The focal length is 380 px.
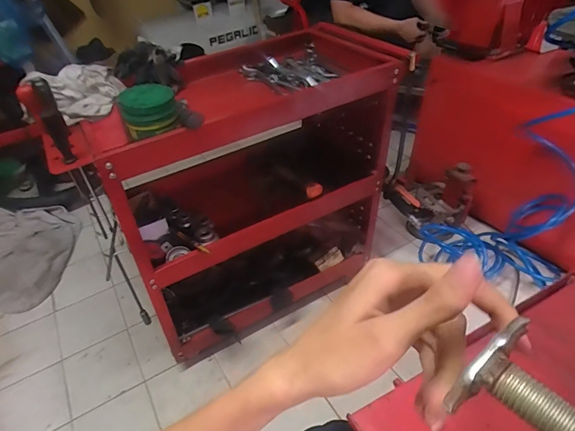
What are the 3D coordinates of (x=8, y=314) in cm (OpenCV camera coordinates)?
(-100.4, 35.8, 129.8)

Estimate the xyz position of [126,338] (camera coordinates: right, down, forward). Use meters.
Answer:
(-0.510, 0.388, 1.169)

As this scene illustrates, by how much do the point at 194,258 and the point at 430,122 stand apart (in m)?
1.19

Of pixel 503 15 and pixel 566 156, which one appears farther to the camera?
pixel 503 15

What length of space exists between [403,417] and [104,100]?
0.78 metres

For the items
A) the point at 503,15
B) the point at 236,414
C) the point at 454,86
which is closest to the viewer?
the point at 236,414

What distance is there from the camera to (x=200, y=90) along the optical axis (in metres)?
1.01

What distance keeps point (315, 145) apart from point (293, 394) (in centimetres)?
101.4

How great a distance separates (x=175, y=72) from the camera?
906 mm

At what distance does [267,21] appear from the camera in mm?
2525

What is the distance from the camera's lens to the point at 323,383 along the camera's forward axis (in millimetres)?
220

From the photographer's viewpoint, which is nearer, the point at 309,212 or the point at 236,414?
the point at 236,414

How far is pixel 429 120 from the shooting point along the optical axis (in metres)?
1.59

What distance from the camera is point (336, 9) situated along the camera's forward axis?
1733mm

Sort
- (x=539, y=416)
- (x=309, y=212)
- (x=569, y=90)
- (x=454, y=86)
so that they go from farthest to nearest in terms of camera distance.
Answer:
(x=454, y=86), (x=569, y=90), (x=309, y=212), (x=539, y=416)

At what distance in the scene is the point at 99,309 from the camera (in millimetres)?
1260

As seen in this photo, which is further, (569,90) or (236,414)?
(569,90)

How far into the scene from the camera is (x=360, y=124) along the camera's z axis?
1139 millimetres

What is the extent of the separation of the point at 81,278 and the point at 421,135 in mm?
1463

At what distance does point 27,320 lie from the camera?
1.25 m

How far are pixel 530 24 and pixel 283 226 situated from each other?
46.71 inches

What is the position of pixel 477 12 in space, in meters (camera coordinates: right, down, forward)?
(0.633, -0.683, 1.336)

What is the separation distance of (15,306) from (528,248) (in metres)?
1.81
